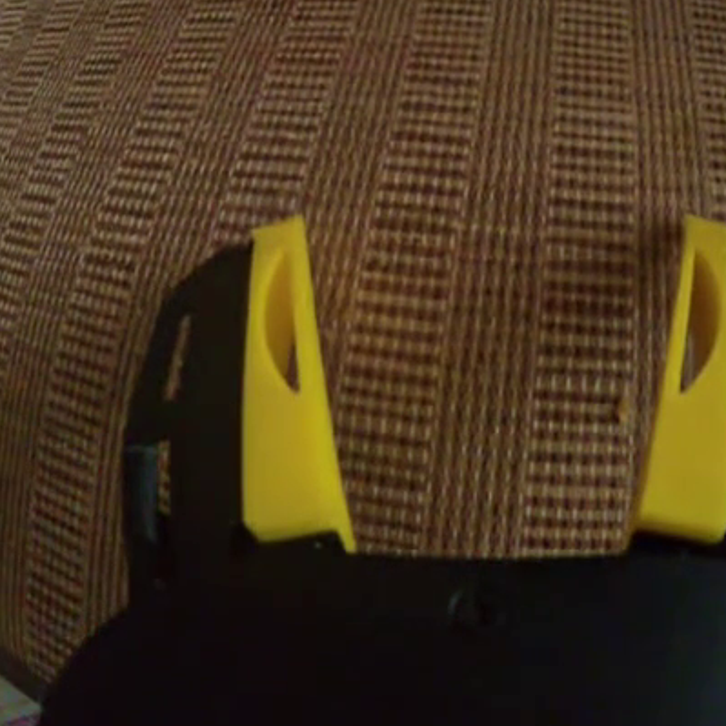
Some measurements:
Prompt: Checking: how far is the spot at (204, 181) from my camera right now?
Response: 194 millimeters

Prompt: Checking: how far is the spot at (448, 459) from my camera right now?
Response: 154 millimeters

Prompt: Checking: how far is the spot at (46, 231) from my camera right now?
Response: 206 millimeters

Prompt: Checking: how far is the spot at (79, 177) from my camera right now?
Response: 210 millimeters

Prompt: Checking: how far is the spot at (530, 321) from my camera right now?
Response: 156 millimeters

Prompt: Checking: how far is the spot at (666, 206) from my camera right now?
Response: 150 millimeters

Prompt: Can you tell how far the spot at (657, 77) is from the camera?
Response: 158 millimeters

